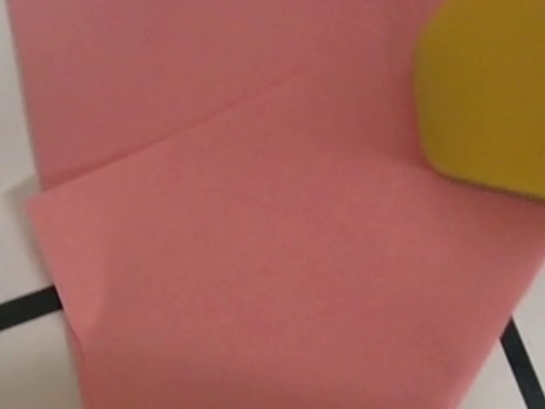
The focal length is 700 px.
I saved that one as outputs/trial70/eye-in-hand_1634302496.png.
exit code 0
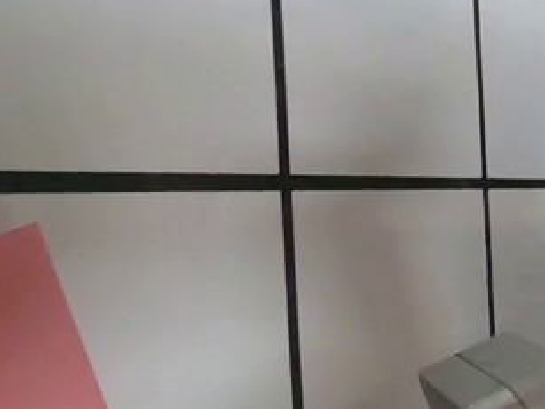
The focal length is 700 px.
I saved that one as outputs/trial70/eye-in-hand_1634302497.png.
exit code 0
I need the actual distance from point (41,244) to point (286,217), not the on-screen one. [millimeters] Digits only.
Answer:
64
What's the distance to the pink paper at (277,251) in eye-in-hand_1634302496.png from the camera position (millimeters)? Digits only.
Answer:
114
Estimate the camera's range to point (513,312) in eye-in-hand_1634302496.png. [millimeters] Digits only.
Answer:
120
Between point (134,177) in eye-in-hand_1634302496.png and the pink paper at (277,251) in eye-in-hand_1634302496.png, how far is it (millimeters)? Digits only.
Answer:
26
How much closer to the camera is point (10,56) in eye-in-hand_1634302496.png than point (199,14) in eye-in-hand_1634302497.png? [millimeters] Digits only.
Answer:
44
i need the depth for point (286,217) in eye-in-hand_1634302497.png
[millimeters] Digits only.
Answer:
173
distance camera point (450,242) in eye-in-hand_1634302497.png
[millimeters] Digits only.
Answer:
225
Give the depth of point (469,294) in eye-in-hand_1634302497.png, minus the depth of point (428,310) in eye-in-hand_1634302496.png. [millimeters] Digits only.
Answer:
117
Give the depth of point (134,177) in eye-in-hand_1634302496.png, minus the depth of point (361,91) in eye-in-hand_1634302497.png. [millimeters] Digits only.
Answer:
-85
